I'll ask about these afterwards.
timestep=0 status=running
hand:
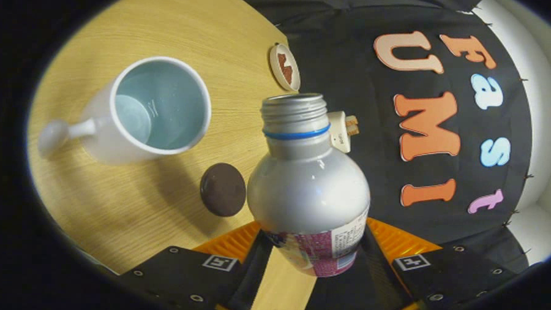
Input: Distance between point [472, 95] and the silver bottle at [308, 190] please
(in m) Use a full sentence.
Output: A straight line from point [472, 95] to the silver bottle at [308, 190] would be 0.989 m long.
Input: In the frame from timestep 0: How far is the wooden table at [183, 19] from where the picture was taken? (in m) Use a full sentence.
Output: From the lens, the wooden table at [183, 19] is about 0.198 m away.
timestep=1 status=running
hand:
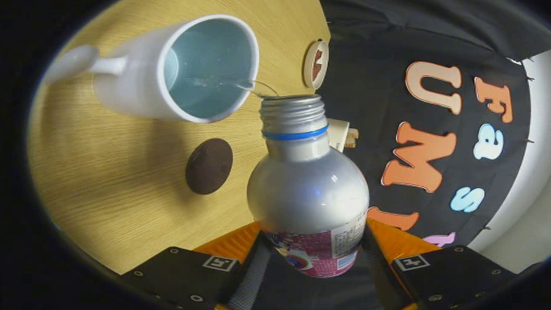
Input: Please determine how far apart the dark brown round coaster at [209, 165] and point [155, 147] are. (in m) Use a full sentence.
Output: Between the dark brown round coaster at [209, 165] and point [155, 147], the distance is 0.120 m.
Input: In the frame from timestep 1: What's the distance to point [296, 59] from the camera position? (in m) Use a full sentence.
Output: From where the picture was taken, point [296, 59] is about 0.509 m away.
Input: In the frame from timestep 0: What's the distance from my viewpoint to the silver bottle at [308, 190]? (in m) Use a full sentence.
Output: The distance between the camera and the silver bottle at [308, 190] comes out to 0.089 m.
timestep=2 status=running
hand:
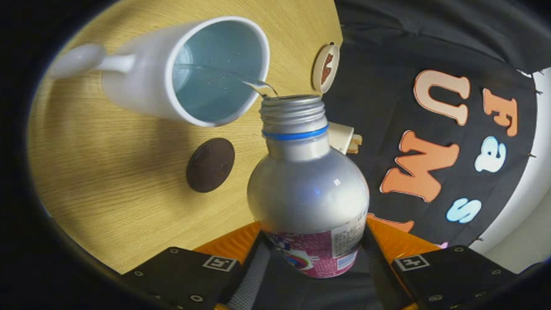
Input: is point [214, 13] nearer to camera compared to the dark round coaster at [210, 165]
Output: Yes.
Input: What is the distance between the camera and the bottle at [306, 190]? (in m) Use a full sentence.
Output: From the lens, the bottle at [306, 190] is about 0.091 m away.
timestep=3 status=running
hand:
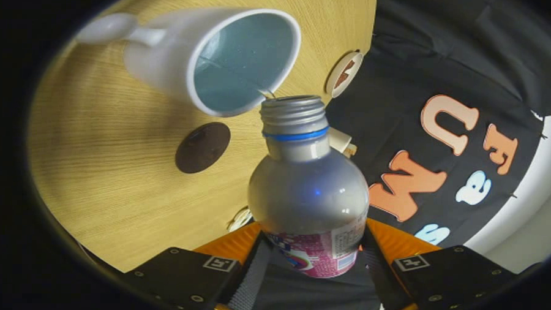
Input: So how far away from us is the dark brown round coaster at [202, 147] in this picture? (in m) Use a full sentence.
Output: The dark brown round coaster at [202, 147] sits 0.293 m from the camera.
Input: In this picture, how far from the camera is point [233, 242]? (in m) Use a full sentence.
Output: As far as I can tell, point [233, 242] is 0.111 m from the camera.
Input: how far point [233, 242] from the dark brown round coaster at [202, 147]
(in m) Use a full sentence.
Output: The Euclidean distance from point [233, 242] to the dark brown round coaster at [202, 147] measures 0.215 m.
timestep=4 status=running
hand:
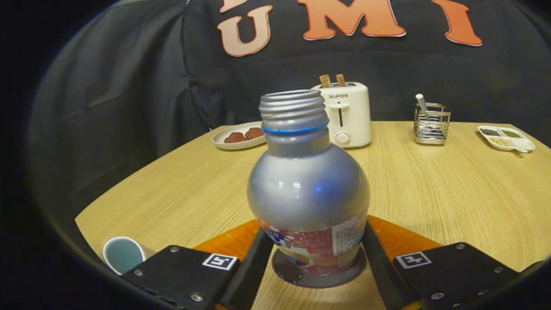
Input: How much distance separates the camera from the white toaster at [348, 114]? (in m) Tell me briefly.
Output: The depth at the white toaster at [348, 114] is 0.429 m.
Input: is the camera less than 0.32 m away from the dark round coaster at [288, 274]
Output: Yes.
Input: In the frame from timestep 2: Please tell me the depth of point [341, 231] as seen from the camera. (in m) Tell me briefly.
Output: From the lens, point [341, 231] is about 0.095 m away.
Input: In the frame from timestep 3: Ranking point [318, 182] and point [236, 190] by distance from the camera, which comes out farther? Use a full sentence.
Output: As for point [318, 182] and point [236, 190], the farther away is point [236, 190].
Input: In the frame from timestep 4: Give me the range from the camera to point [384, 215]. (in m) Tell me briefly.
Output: Point [384, 215] sits 0.236 m from the camera.
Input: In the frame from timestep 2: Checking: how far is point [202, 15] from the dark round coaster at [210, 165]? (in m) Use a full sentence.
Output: Taking depth into account, point [202, 15] and the dark round coaster at [210, 165] are 0.240 m apart.
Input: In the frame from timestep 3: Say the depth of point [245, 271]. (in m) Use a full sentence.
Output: Relative to the camera, point [245, 271] sits at a depth of 0.082 m.
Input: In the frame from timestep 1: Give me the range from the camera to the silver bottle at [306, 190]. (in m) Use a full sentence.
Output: The camera sees the silver bottle at [306, 190] at a depth of 0.089 m.
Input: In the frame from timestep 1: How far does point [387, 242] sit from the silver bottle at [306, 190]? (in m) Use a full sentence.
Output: Going straight from the silver bottle at [306, 190] to point [387, 242] covers 0.066 m.
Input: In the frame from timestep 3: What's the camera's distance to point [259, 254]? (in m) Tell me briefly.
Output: The z-distance from the camera to point [259, 254] is 0.106 m.
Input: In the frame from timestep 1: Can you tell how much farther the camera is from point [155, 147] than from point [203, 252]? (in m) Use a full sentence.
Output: With point [203, 252] set to zero depth, point [155, 147] sits at 0.091 m.
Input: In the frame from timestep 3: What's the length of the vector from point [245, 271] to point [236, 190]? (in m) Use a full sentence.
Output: The real-world distance between point [245, 271] and point [236, 190] is approximately 0.500 m.
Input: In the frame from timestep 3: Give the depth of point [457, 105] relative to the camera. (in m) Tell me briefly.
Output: Point [457, 105] sits 0.566 m from the camera.
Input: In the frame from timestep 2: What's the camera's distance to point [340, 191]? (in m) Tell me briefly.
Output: The camera sees point [340, 191] at a depth of 0.091 m.
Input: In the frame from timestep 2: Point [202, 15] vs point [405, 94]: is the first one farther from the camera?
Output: No.
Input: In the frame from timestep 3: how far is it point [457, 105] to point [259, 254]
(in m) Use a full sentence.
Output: The direct distance between point [457, 105] and point [259, 254] works out to 0.987 m.
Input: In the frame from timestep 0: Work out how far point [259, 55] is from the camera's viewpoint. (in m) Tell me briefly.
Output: Point [259, 55] has a depth from the camera of 0.516 m.
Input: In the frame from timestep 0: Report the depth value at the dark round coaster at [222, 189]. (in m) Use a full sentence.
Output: The dark round coaster at [222, 189] is at a depth of 0.310 m.
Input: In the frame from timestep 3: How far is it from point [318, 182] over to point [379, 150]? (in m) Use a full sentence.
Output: Taking depth into account, point [318, 182] and point [379, 150] are 0.785 m apart.
